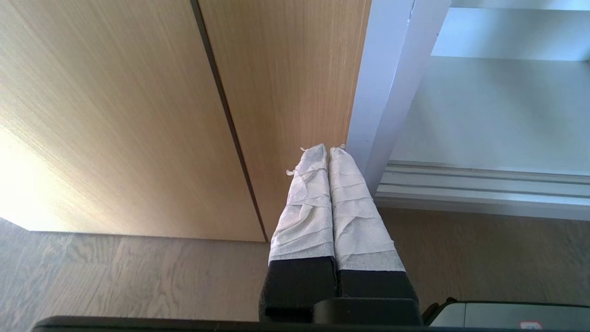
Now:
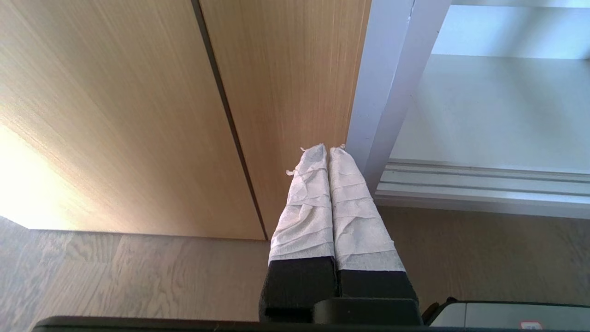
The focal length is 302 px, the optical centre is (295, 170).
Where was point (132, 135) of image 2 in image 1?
[132, 138]
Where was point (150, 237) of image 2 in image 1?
[150, 239]
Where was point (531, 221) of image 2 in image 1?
[531, 222]
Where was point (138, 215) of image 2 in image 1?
[138, 217]
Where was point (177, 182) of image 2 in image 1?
[177, 184]
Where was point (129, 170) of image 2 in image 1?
[129, 172]
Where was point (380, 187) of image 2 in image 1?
[380, 189]
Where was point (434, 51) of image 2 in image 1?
[433, 53]
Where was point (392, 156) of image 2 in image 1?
[392, 157]
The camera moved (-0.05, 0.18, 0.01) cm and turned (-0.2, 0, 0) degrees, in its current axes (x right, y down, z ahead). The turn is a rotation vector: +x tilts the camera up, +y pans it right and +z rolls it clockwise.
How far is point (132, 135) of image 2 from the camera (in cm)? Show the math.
In image 1: (132, 138)
Lens distortion: small
With the camera's turn undone = (132, 138) rotated by (0.2, 0, 0) degrees = (132, 137)
Disparity in y = 137 - 135 = 2 px, too small to triangulate
Depth by eye ≈ 43.7 cm
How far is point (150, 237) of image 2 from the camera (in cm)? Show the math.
In image 1: (150, 239)
Lens distortion: small
With the camera's turn undone = (150, 239) rotated by (0.2, 0, 0) degrees = (150, 238)
Disparity in y = 238 - 237 = 1 px, too small to triangulate
Depth by eye ≈ 80.7 cm
